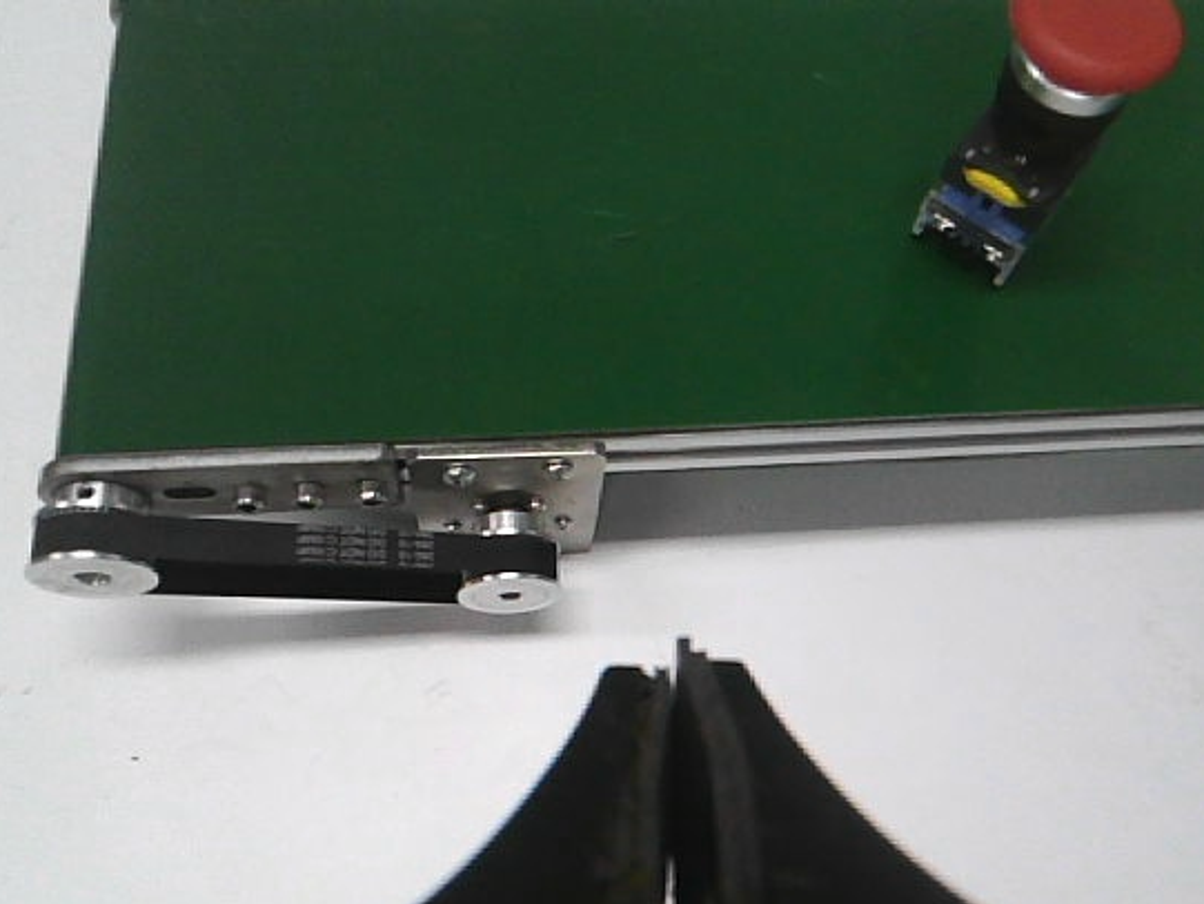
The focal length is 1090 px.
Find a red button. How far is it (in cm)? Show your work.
Position in the image: (1098, 45)
Opposite edges: (1022, 47), (1180, 47)
Apparent size = 1180 − 1022 = 158 px
Physical size ≈ 3.3 cm
Depth = focal length × physical size / apparent size = 1090 × 3.3 / 158 = 22.8 cm
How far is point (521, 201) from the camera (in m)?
0.303
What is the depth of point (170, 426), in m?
0.264
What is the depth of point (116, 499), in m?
0.258
